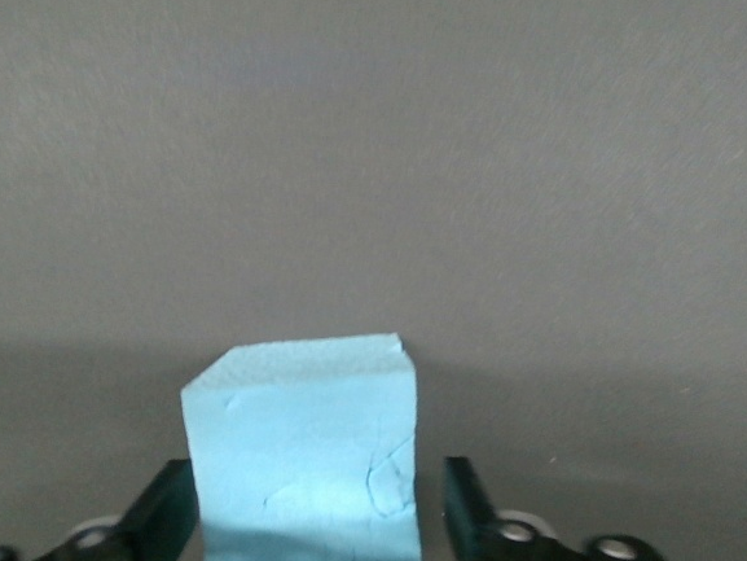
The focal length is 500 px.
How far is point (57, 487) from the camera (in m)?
0.18
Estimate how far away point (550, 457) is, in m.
0.19
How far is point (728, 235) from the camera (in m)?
0.18
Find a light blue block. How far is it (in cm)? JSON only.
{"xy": [301, 425], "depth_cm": 13.2}
